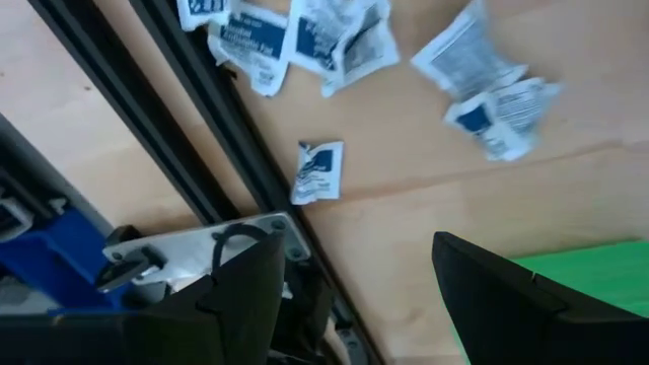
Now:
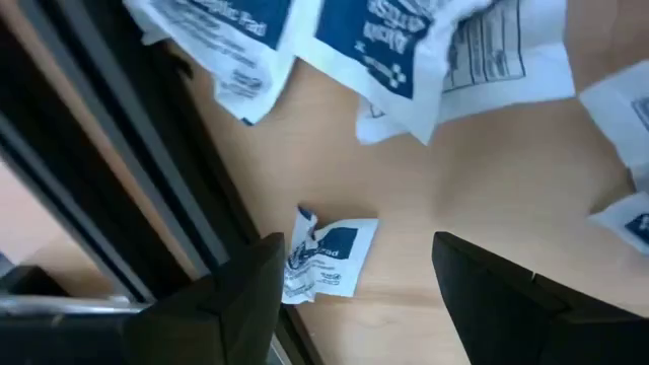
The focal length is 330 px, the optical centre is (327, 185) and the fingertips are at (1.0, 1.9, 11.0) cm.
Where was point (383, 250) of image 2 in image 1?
[350, 162]
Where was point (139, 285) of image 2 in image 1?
[212, 210]
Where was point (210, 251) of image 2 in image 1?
[262, 183]
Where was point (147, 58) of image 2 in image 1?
[218, 73]
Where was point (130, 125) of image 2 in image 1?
[216, 110]
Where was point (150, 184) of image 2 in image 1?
[227, 144]
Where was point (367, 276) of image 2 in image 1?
[344, 181]
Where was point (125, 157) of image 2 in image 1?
[211, 126]
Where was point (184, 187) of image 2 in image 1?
[245, 143]
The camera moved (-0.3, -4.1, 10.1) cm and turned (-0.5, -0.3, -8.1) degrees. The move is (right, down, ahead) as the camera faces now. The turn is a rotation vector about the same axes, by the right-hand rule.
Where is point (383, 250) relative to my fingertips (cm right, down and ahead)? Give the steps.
Same point in image 1: (350, 162)
Lens distortion: small
Corrected for the turn = (350, 162) rotated by (0.5, 0.3, 8.1) degrees = (355, 163)
Shift in y = 163 - 250 = -87 px
Pixels from centre = 163 - 185 = -22 px
Depth = (focal length * move down - pixels from centre * move ahead) / shift = (330 * (-4.1) - (-22) * 10.1) / (-87) = (-1353 - (-222.2)) / (-87) = -1130.8 / (-87) = 13.0 cm
Right of the camera = (x - centre x) * depth / focal length = (383 - 327) * 13.0 / 330 = 2.2 cm
Down from the camera = (y - centre y) * depth / focal length = (250 - 185) * 13.0 / 330 = 2.6 cm
Offset = (right, down, depth) - fingertips = (2.2, 2.6, 13.0) - (1.0, 1.9, 11.0) = (1.2, 0.7, 2.0) cm
Between the fingers? no
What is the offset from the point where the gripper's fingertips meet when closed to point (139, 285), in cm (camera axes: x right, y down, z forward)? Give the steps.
Same point in image 1: (212, 210)
Lens distortion: small
Corrected for the turn = (212, 210) rotated by (0.5, 0.3, 8.1) degrees = (212, 191)
Shift in y = 191 - 285 = -94 px
Pixels from centre = 191 - 185 = 6 px
Depth = (focal length * move down - pixels from centre * move ahead) / shift = (330 * (-4.1) - 6 * 10.1) / (-94) = (-1353 - 60.6) / (-94) = -1413.6 / (-94) = 15.0 cm
Right of the camera = (x - centre x) * depth / focal length = (139 - 327) * 15.0 / 330 = -8.5 cm
Down from the camera = (y - centre y) * depth / focal length = (285 - 185) * 15.0 / 330 = 4.5 cm
Offset = (right, down, depth) - fingertips = (-8.5, 4.5, 15.0) - (1.0, 1.9, 11.0) = (-9.5, 2.6, 4.0) cm
Between the fingers? no
